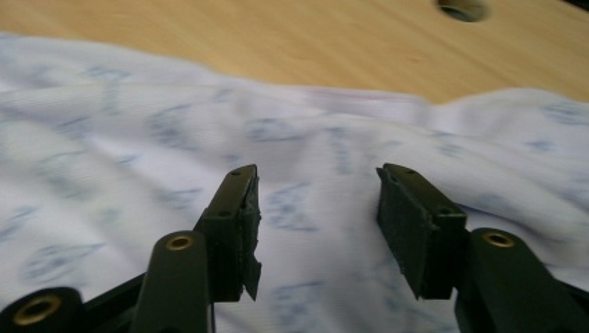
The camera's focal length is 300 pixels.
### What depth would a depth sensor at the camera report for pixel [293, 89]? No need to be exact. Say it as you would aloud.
Twenty-one centimetres

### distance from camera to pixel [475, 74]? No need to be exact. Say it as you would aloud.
Twenty-three centimetres

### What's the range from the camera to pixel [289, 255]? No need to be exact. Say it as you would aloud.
Fourteen centimetres

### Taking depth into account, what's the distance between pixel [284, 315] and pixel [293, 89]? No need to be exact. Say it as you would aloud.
Fourteen centimetres

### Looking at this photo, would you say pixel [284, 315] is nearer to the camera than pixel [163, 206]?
Yes

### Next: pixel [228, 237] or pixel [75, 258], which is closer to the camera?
Pixel [228, 237]

